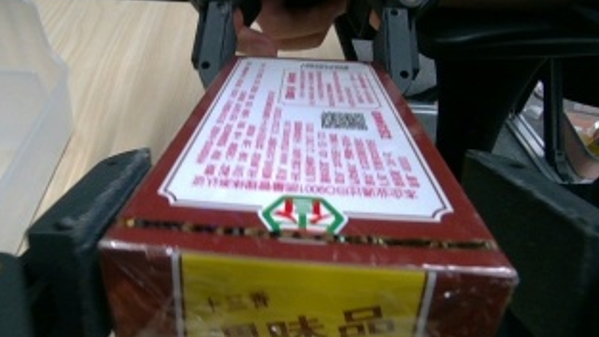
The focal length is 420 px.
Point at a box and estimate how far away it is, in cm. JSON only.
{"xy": [301, 255], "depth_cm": 5.7}
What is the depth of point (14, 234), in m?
0.213
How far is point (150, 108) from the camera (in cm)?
32.6
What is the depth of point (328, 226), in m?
0.062
